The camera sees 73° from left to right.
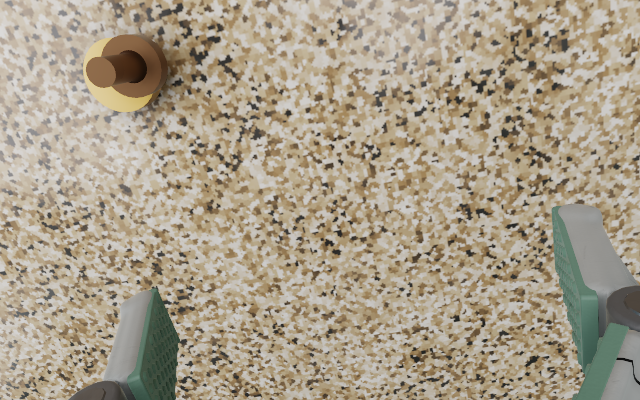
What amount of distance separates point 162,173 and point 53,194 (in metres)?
0.098

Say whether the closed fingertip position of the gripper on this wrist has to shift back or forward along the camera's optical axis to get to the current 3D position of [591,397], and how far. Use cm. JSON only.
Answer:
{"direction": "back", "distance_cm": 7.9}

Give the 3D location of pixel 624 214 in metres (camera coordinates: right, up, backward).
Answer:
(0.247, -0.012, -0.351)

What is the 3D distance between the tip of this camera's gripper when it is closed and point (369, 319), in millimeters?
259

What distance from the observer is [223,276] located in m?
0.387

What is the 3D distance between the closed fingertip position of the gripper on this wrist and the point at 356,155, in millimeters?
197

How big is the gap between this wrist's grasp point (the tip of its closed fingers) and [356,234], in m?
0.212

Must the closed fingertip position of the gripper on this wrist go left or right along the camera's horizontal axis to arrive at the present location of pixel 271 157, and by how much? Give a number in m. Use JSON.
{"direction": "left", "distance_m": 0.050}

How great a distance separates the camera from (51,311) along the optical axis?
0.409 metres

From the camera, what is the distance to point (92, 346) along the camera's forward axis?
0.423 meters

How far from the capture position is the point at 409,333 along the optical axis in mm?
402

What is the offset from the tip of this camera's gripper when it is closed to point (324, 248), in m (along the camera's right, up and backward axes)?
(-0.007, -0.014, -0.218)

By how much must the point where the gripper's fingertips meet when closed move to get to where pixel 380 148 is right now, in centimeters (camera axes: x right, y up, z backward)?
(3.6, 6.8, -18.3)

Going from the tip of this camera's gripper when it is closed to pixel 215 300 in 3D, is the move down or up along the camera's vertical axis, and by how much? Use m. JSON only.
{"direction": "down", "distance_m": 0.064}

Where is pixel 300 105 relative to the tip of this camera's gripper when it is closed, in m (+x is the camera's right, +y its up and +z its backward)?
(-0.026, 0.100, -0.174)

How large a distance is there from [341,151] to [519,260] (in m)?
0.180

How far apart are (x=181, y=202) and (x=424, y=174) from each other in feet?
0.660

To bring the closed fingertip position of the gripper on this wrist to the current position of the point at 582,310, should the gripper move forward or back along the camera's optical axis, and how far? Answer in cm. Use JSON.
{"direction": "back", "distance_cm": 5.4}

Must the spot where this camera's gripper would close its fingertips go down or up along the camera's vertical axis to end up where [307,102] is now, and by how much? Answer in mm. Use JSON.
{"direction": "up", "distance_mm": 102}

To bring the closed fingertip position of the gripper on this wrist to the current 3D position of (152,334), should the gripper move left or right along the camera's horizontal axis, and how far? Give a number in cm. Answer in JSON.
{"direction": "left", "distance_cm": 6.4}
